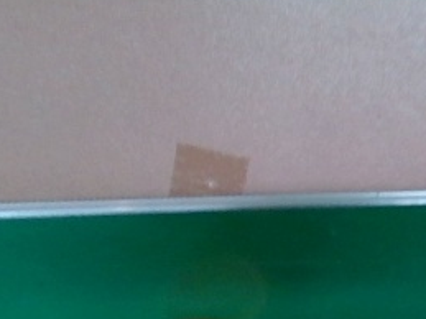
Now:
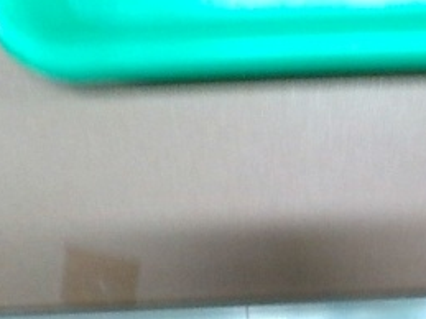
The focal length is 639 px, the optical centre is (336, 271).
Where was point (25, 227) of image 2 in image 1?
[138, 122]
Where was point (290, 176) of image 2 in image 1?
[399, 77]
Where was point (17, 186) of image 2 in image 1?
[132, 81]
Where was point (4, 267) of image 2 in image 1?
[115, 161]
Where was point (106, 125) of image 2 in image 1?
[221, 22]
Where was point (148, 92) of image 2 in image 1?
out of view
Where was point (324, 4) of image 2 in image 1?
out of view
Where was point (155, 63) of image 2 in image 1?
out of view
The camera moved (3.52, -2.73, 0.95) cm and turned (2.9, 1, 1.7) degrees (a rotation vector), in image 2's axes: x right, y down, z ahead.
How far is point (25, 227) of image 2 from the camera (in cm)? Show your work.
In image 1: (138, 122)
Lens distortion: small
Corrected for the turn = (138, 122) rotated by (-2.9, -1, -1.7) degrees = (124, 161)
Disparity in x = 124 − 25 = 99 px
Pixels from centre = 124 − 336 = -212 px
Depth = (focal length × move right − pixels from centre × move ahead) / disparity = (639 × 3.52 − (-212) × 0.95) / 99 = (2249.28 − (-201.4)) / 99 = 2450.68 / 99 = 24.8 cm
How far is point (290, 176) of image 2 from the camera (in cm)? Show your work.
In image 1: (399, 77)
Lens distortion: small
Corrected for the turn = (399, 77) rotated by (-2.9, -1, -1.7) degrees = (382, 110)
Disparity in x = 382 − 290 = 92 px
Pixels from centre = 382 − 336 = 46 px
Depth = (focal length × move right − pixels from centre × move ahead) / disparity = (639 × 3.52 − 46 × 0.95) / 92 = (2249.28 − 43.7) / 92 = 2205.58 / 92 = 24.0 cm
